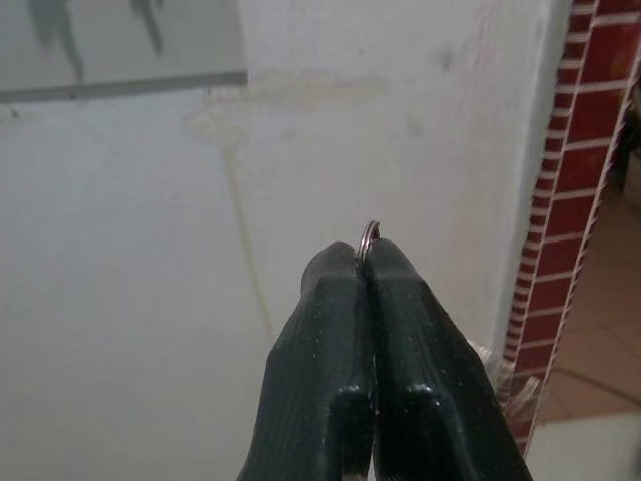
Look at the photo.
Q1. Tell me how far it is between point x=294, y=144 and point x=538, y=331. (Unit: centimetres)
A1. 33.9 centimeters.

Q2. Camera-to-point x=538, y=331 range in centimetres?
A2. 45.1 centimeters.

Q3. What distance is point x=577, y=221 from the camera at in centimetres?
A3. 38.7 centimeters.

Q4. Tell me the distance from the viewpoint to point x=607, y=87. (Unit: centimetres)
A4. 32.8 centimeters.

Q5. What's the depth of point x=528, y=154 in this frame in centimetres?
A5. 36.4 centimeters.

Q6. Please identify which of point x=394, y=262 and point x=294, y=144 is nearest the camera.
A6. Point x=394, y=262.

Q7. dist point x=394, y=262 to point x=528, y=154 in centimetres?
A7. 33.9 centimeters.

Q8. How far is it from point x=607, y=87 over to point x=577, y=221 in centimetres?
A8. 12.3 centimeters.

